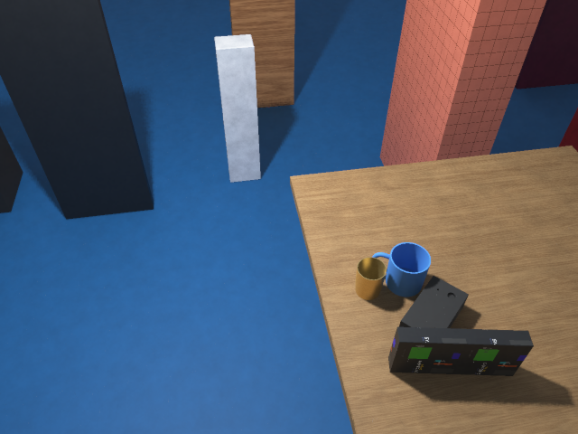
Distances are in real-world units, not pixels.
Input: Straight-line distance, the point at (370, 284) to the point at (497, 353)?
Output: 0.268 metres
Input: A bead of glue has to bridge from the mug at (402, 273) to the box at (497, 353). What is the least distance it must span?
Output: 0.145 metres
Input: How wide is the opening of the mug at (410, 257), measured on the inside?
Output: 0.079 metres
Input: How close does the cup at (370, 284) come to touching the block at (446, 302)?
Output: 0.075 metres
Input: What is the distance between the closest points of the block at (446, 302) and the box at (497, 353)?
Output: 0.007 metres
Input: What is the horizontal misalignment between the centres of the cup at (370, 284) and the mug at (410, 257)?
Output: 0.086 metres
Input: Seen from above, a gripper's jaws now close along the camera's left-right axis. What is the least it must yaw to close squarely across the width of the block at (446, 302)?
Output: 38 degrees
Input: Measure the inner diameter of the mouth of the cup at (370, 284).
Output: 0.058 metres
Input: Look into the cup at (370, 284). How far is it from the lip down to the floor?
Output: 0.071 metres
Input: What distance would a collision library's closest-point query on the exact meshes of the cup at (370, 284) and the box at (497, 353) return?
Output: 0.134 metres
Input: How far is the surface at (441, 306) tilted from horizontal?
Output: 0 degrees
